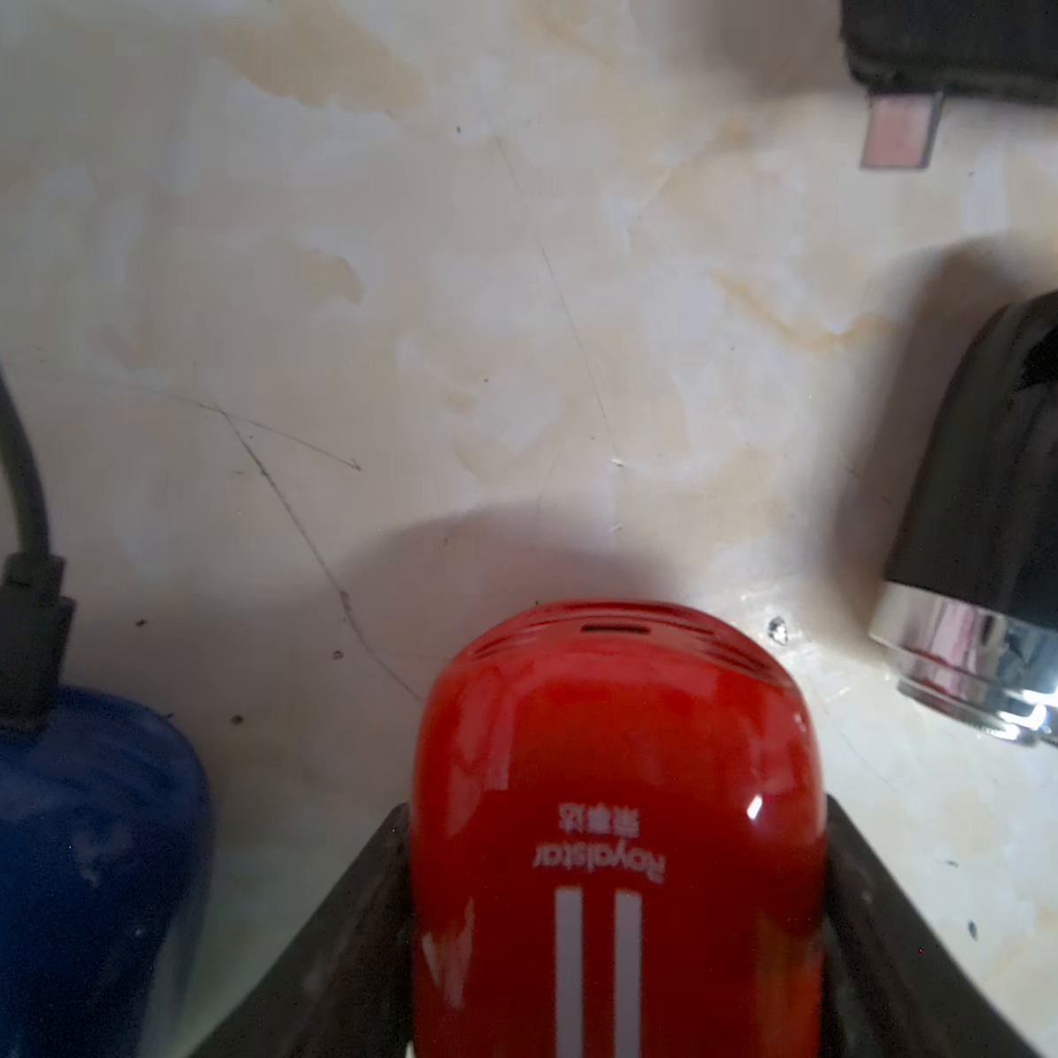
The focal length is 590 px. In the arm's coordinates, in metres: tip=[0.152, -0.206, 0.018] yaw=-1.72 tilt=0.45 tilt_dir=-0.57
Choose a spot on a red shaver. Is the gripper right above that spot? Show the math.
Red shaver: pixel (616, 723)
Going straight down, the gripper lands at: (599, 844)
Gap right in the picture ≈ -0.002 m
Gap up in the picture ≈ 0.028 m
Picture right, in the arm's axes = (cos(yaw), sin(yaw)) = (cos(-1.72), sin(-1.72)) = (-0.149, -0.989)
Picture up, in the arm's axes = (-sin(yaw), cos(yaw)) = (0.989, -0.149)
Move = gap right * picture right + gap up * picture up = -0.002 * (-0.149, -0.989) + 0.028 * (0.989, -0.149) = (0.028, -0.002) m
Target = tip + move = (0.152, -0.206) + (0.028, -0.002) = (0.180, -0.208) m
Distance to move = sqrt(0.028^2 + (-0.002)^2) = 0.028 m
Lined up (within 0.02 m)? 0.028 >= 0.02, so no
